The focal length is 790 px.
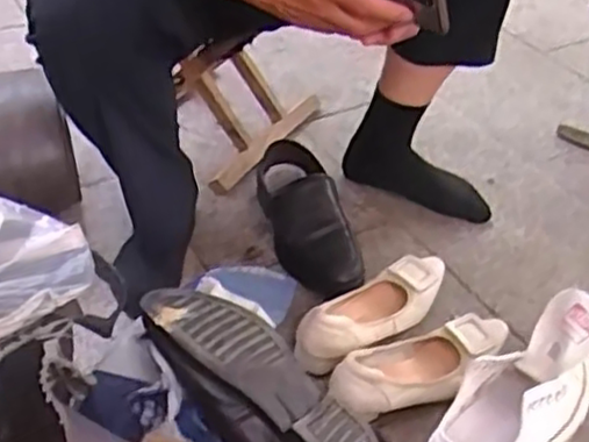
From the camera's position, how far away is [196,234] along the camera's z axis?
1108 mm

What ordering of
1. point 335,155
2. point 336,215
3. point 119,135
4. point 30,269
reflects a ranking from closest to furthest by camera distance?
point 30,269 → point 119,135 → point 336,215 → point 335,155

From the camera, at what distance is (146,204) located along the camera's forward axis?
1007mm

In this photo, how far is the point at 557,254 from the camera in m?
1.091

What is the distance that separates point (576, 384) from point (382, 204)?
1.354ft

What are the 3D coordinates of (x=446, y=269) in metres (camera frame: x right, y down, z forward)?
(0.200, 0.063, 1.032)

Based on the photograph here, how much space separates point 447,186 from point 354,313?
10.54 inches

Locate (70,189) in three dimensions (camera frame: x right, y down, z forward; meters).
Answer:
(-0.312, -0.045, 1.105)

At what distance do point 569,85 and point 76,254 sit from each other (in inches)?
38.56

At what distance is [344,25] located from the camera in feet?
2.412

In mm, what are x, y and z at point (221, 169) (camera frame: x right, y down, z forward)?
(-110, -78, 1189)

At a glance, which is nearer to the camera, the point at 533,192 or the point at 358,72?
the point at 533,192

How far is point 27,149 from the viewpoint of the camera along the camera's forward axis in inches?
41.42

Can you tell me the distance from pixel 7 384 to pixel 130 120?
37.2cm

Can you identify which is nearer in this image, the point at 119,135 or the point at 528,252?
the point at 119,135

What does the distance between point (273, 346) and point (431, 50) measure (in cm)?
48.0

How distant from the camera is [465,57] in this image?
1045mm

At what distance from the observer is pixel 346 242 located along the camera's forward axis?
1010 millimetres

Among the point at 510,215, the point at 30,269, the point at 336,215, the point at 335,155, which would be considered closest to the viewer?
the point at 30,269

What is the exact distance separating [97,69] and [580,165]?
0.793 metres

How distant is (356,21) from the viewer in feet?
2.400

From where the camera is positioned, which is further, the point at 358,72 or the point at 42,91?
the point at 358,72

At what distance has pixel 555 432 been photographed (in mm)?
791
